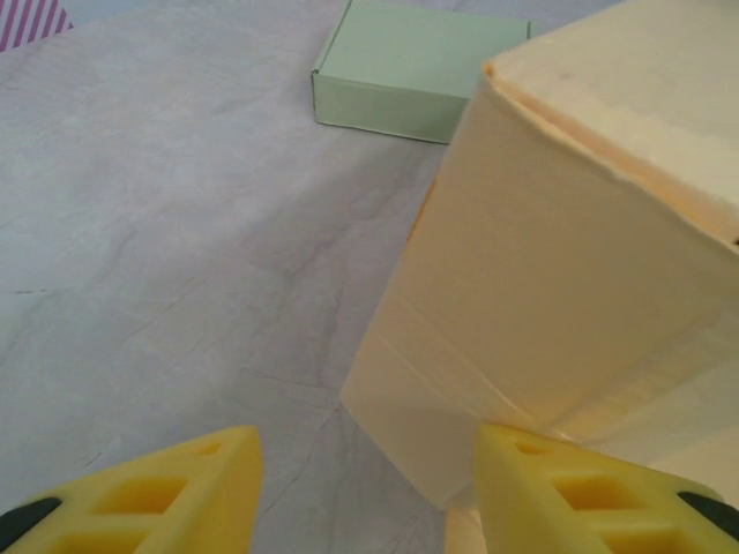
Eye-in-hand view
Centering the claw on the paper box near <560, 302> means moving it 0.029m to the right and 0.039m up.
The forward offset of the green box near <396, 72> from the gripper's fingertips along the gripper's pointing direction is 0.272m.
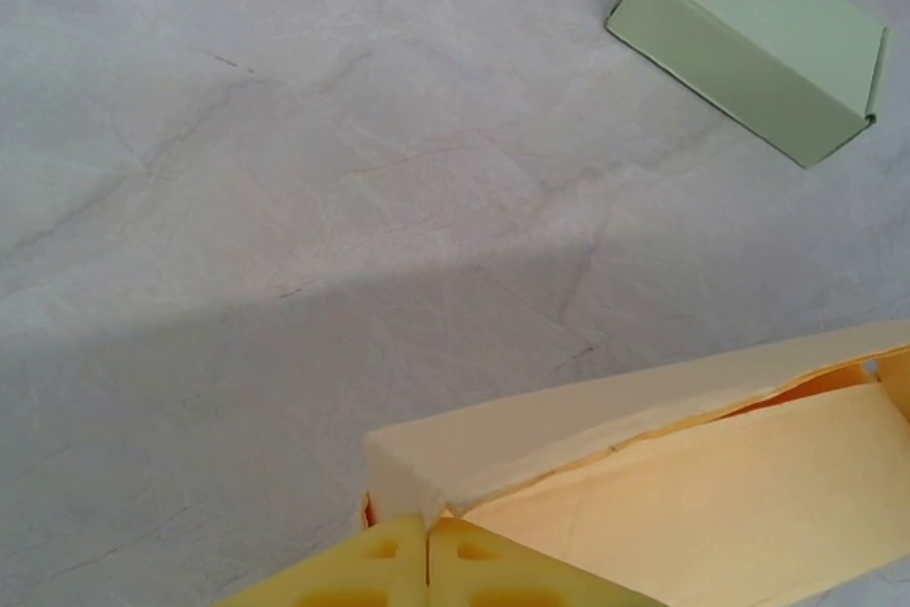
Centering the claw on the paper box near <726, 16> means moving it 0.163m to the right and 0.075m up.
The forward offset of the paper box near <726, 16> from the gripper's fingertips along the gripper's pointing direction is 0.298m.
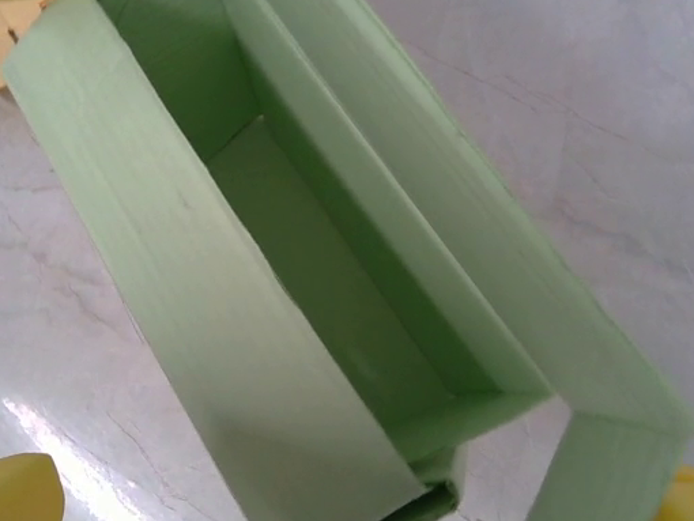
The forward offset of the pale green paper box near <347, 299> from the gripper's fingertips along the gripper's pointing direction is 0.121m.
